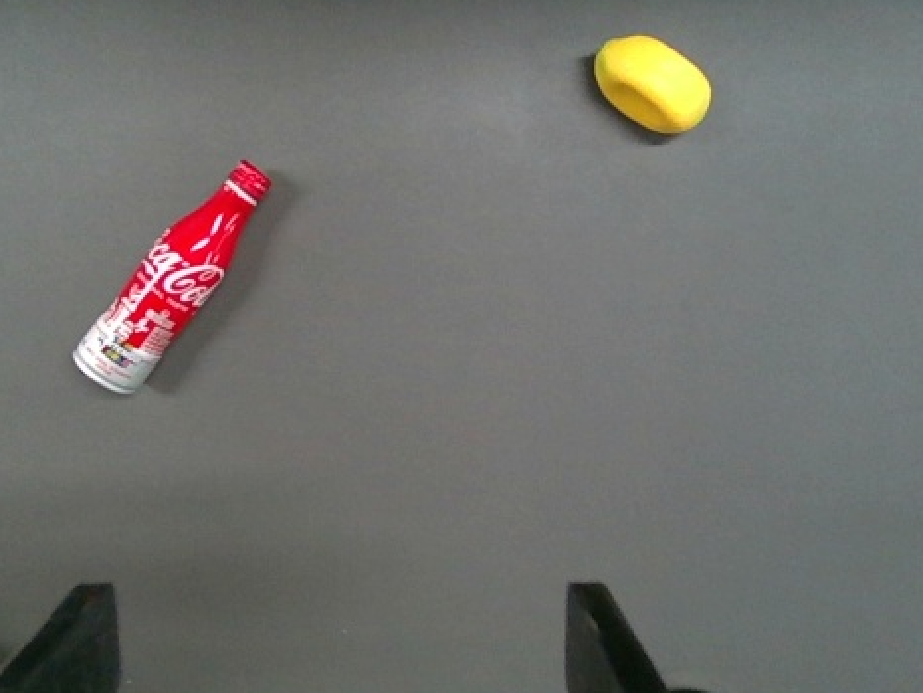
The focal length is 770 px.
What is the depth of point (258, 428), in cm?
61.0
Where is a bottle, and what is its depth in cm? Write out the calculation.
Pixel: (185, 264)
Endpoints: (98, 382), (257, 169)
Size in the image = sqrt((257 - 98)^2 + (382 - 169)^2) = 266 px
Real size ≈ 20.2 cm
Depth = focal length * real size / size in the image = 770 * 20.2 / 266 = 58.5 cm
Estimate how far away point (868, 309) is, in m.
0.59
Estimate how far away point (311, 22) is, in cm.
56.9
